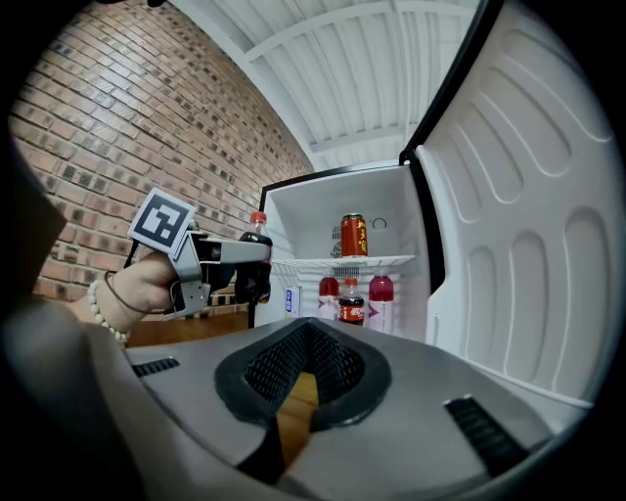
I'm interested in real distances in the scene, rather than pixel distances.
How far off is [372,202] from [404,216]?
0.11m

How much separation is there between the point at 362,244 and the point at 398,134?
2.06m

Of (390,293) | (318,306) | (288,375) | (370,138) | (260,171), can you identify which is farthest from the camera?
(370,138)

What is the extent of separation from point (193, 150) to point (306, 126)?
1.61m

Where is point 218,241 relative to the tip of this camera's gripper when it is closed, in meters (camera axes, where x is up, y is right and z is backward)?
(0.062, -0.116, -0.067)

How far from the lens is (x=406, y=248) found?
33.8 centimetres

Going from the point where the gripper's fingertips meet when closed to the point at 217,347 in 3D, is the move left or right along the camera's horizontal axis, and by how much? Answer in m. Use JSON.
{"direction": "left", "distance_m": 0.044}

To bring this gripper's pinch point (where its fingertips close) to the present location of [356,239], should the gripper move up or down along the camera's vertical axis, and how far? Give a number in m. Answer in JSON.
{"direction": "up", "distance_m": 0.074}

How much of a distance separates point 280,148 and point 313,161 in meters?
0.79

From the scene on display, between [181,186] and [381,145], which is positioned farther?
[381,145]

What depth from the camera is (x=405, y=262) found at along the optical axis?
341mm

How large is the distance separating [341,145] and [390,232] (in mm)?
1871

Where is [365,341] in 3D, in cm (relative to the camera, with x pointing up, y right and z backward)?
(-5.4, 3.0, -7.4)

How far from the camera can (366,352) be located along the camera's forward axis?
6.3 cm

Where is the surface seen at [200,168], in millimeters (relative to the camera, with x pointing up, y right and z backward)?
(377, -537, -550)

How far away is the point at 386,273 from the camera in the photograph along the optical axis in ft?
1.35

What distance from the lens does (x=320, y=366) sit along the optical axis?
0.282ft

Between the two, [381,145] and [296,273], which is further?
[381,145]

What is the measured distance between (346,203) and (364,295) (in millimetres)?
295

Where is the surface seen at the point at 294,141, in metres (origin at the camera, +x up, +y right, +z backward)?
(1.140, -0.195, -1.372)

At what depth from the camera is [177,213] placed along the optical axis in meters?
0.14

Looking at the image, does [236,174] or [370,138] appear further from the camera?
[370,138]

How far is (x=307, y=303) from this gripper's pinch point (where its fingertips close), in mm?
398

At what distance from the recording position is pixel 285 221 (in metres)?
0.47

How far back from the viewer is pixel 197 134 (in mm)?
500

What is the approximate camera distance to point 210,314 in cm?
58.2

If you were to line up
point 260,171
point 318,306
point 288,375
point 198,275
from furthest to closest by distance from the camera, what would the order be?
1. point 260,171
2. point 318,306
3. point 198,275
4. point 288,375
